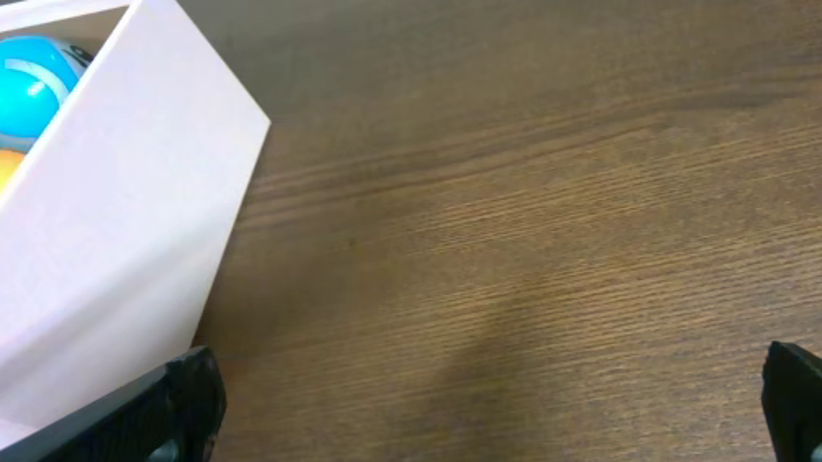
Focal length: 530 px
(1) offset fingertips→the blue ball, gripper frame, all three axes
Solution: 212 millimetres left, 16 millimetres up, 171 millimetres forward
